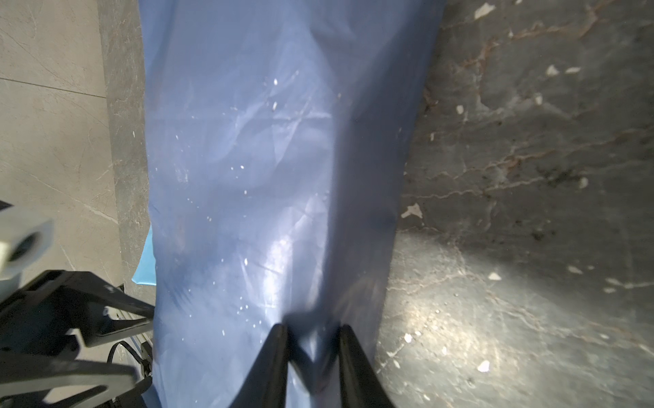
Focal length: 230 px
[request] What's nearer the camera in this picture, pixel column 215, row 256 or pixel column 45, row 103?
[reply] pixel column 215, row 256
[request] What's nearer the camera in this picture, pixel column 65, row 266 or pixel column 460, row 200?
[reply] pixel column 460, row 200
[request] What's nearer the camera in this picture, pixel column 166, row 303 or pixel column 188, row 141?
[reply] pixel column 188, row 141
